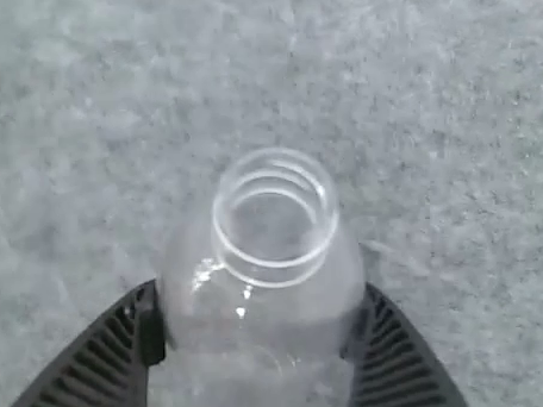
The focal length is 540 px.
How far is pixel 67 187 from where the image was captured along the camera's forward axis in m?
0.209

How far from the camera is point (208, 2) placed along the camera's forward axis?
258 millimetres

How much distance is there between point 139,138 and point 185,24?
6.4 cm

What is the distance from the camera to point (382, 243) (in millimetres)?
225

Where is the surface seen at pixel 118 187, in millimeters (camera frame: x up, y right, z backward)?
(6, -61, -213)

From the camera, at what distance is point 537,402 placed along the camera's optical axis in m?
0.209

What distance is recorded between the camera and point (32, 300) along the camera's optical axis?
0.190 meters

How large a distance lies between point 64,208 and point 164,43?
90mm

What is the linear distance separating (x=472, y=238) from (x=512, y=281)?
24mm

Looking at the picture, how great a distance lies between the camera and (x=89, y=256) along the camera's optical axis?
0.657 feet

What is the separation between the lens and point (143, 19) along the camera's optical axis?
0.810 ft

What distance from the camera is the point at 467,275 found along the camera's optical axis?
0.741 ft

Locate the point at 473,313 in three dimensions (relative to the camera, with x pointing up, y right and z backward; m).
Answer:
(-0.044, 0.081, -0.218)

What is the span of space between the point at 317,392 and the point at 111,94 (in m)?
0.147

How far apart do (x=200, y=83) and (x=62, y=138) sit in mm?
64

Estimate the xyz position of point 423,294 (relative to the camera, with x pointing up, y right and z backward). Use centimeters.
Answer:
(-3.7, 6.1, -21.9)

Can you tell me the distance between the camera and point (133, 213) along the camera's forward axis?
21.0 cm

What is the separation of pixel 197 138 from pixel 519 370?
0.159 metres
